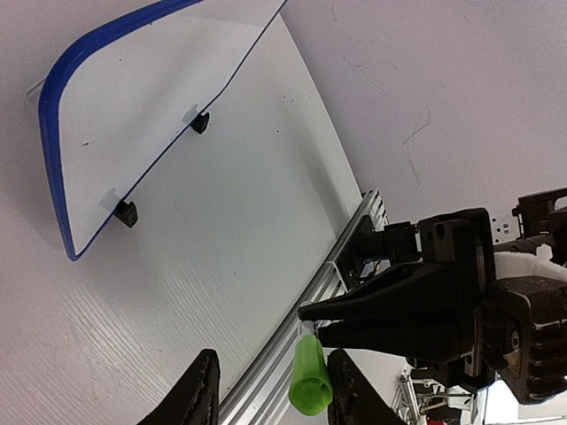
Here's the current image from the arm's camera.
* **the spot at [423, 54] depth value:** 54 cm
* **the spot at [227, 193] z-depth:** 39 cm
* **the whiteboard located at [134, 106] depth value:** 14 cm
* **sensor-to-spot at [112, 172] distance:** 18 cm
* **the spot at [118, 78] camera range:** 10 cm
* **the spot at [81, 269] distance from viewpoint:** 23 cm
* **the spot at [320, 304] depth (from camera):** 16 cm
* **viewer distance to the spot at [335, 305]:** 15 cm
